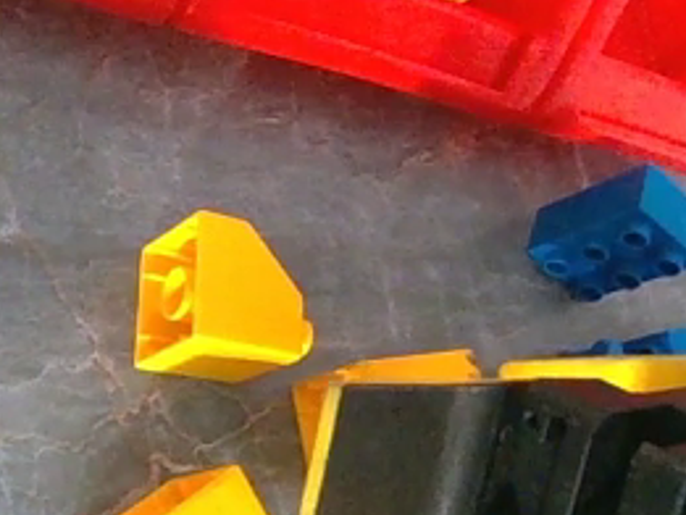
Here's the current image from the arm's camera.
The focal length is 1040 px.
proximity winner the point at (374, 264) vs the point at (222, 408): point at (222, 408)
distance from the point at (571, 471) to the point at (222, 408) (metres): 0.116
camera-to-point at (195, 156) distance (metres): 0.281
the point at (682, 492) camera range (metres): 0.158
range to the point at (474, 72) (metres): 0.302
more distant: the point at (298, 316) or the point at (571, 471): point at (298, 316)
